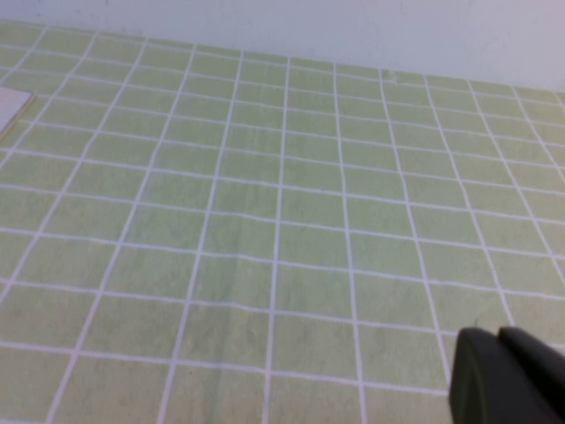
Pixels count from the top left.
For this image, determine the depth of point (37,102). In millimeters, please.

435 mm.

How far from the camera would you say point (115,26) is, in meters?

0.545 m.

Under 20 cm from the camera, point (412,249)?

No.

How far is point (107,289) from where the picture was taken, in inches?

11.8 in.

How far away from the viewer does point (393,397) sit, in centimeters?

27.3 cm.

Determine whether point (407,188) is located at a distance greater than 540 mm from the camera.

No.

